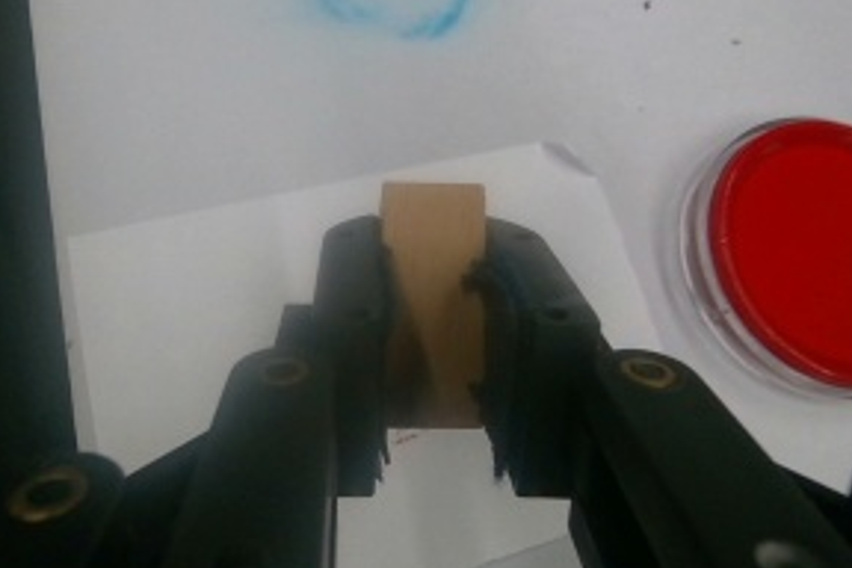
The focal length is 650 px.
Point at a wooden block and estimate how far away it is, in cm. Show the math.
Location: (430, 211)
Edges: (433, 184), (433, 427)
Span in the image = 427 - 184 = 243 px
True span ~ 3.6 cm
Depth = focal length * true span / span in the image = 650 * 3.6 / 243 = 9.6 cm
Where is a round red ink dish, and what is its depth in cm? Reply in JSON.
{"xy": [826, 249], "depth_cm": 17.4}
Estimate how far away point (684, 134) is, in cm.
19.4
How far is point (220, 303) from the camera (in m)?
0.166
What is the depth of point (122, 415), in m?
0.156
